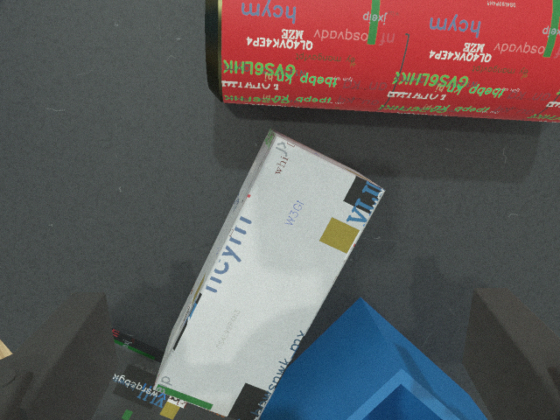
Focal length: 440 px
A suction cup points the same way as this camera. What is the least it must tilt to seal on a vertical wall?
Roughly 75°
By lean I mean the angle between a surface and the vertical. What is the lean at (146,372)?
Roughly 90°
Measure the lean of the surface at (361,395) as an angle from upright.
Roughly 0°
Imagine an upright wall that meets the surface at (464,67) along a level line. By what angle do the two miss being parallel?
Roughly 65°
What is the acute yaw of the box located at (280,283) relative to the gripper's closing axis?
Roughly 62°
